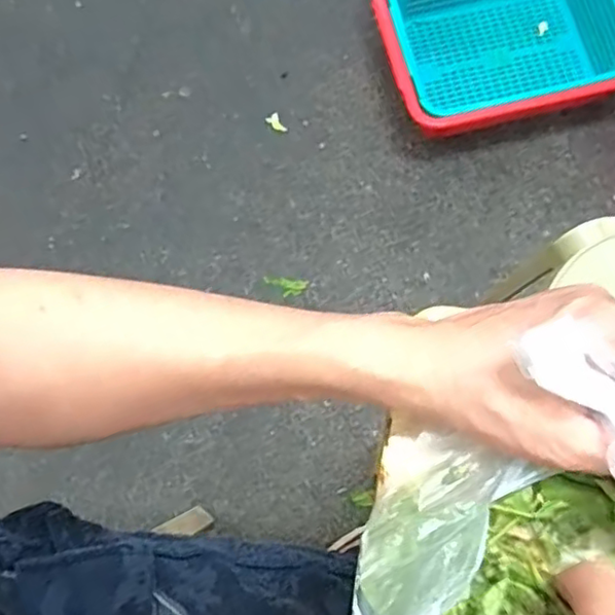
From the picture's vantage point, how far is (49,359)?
283mm

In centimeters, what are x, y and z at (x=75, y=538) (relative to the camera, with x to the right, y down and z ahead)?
(-17.0, 17.0, 50.3)

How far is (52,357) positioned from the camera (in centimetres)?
28.3

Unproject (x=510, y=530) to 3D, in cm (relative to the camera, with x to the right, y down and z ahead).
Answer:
(9.9, 10.9, 31.8)

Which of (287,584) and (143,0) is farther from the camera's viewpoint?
(143,0)

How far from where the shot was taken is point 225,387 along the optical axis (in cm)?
30.1

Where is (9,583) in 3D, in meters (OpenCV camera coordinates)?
(-0.209, 0.195, 0.484)

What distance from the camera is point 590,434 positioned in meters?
0.281

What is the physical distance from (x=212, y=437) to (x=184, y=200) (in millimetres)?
416

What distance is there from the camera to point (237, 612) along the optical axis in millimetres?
487

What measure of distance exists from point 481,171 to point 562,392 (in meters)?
0.977

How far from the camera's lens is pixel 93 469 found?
1069 millimetres

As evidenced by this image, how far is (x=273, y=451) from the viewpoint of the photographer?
3.551ft

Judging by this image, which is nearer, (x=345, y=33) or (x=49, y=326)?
(x=49, y=326)

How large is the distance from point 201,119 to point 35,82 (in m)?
0.319

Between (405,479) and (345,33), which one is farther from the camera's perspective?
(345,33)

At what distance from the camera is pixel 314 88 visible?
1.247m

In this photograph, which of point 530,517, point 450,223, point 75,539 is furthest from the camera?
point 450,223

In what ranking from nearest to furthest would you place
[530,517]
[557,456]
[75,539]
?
1. [557,456]
2. [530,517]
3. [75,539]

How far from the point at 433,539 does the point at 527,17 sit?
118.1cm

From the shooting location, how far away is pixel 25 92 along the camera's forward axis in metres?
1.274

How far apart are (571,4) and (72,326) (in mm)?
1224

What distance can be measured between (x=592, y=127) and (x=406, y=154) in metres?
0.341
